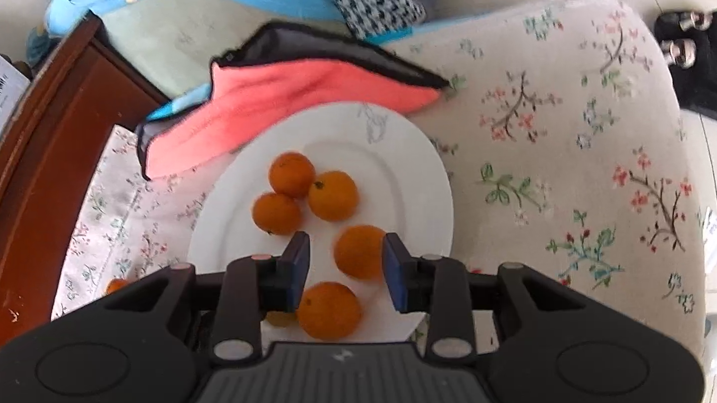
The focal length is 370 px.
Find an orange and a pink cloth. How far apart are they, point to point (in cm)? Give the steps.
Orange: at (334, 193), depth: about 21.8 cm
Pink cloth: at (251, 98), depth: about 31.9 cm
Gap across the image: about 10.4 cm
Depth gap = 31.9 - 21.8 = 10.1 cm
Total distance = sqrt(gap across the image^2 + depth gap^2) = sqrt(10.4^2 + 10.1^2) = 14.5 cm
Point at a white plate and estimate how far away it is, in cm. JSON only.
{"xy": [395, 168], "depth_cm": 22.5}
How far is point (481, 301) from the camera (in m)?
0.09
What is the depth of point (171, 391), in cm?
4.3
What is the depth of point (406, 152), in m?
0.22
